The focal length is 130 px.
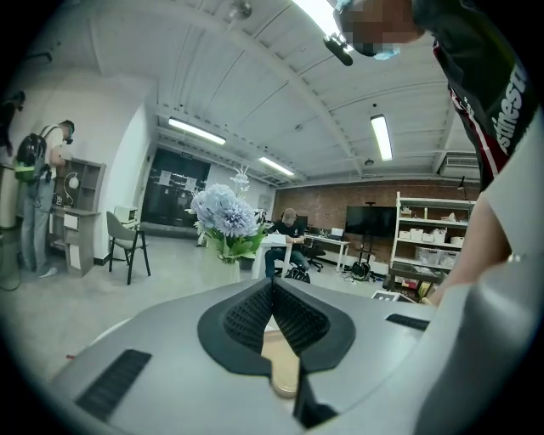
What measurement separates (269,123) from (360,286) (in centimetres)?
415.8

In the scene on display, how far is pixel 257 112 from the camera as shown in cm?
222.6

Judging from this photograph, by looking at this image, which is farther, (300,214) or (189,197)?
(300,214)

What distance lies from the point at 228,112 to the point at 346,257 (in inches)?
201.61

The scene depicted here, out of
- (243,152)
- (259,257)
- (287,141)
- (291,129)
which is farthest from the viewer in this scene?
(243,152)

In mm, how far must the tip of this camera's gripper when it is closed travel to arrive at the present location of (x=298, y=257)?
2131

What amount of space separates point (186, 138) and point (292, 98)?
3.255 m

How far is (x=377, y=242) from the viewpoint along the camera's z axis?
3.134 m

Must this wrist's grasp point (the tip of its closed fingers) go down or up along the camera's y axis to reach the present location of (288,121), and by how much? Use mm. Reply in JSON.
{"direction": "up", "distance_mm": 2118}

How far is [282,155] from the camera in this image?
156.30 inches

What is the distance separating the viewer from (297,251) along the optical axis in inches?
86.09

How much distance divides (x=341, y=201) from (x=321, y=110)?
332.9 cm

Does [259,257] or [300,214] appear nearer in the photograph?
[259,257]

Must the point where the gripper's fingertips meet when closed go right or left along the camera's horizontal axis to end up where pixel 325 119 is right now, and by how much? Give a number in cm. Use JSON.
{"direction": "right", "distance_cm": 96.5}

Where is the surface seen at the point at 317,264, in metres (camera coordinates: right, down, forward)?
(1.306, 1.382, 3.460)

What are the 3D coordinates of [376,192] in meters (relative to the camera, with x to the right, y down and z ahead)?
(3.388, -0.790, 3.445)

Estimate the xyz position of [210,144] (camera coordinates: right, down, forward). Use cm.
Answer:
(-197.9, -234.4, 357.5)

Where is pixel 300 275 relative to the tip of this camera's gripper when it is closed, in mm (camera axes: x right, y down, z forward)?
(410, 816, 1661)

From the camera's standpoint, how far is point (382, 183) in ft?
10.979

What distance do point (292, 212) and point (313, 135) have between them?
211.1 centimetres

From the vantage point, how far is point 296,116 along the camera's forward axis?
7.256ft

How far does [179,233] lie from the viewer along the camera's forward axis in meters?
4.275

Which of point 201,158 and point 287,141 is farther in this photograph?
point 201,158

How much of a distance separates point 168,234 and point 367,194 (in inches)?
278.71

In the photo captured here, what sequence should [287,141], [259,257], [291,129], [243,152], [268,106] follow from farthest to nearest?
[243,152] → [287,141] → [291,129] → [268,106] → [259,257]

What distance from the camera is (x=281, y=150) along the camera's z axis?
367.1 centimetres

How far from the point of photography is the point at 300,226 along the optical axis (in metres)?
2.175
